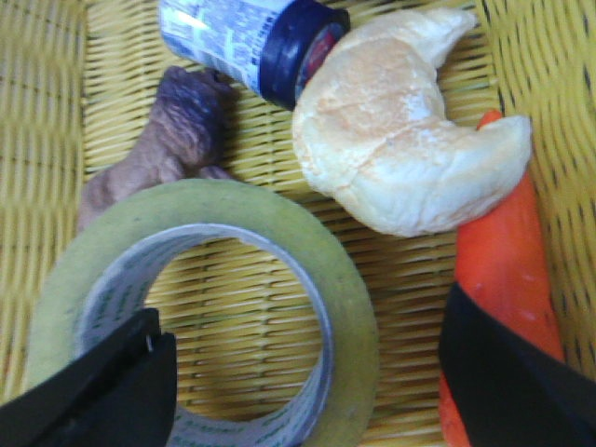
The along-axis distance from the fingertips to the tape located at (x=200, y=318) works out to 88 millimetres.
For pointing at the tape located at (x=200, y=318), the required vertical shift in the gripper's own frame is down.
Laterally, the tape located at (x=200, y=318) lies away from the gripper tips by 48 millimetres left.
